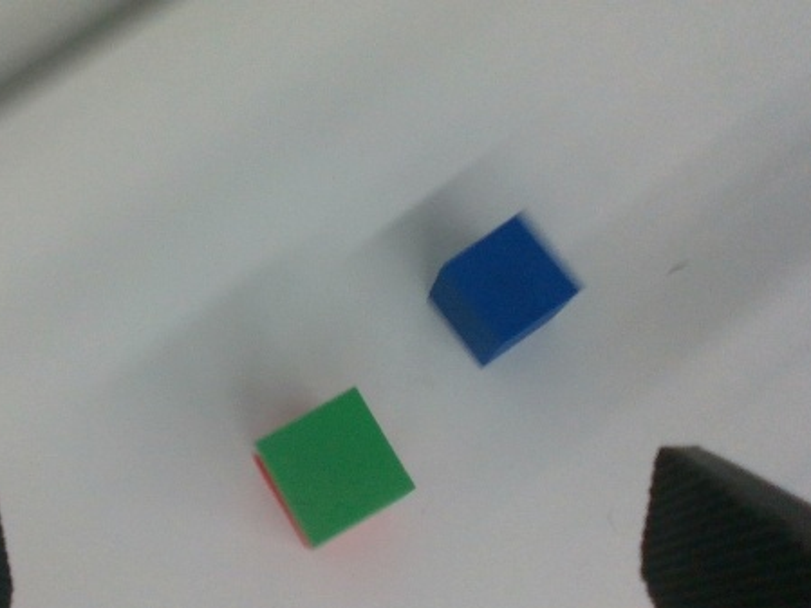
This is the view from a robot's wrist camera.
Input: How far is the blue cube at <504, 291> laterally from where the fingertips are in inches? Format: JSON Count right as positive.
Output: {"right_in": 4.2}
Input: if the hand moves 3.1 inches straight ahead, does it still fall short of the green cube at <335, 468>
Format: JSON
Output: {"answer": true}
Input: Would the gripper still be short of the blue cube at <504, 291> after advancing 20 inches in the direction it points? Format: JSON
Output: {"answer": false}
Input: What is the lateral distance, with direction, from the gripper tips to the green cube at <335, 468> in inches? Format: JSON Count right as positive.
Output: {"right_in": 0.6}
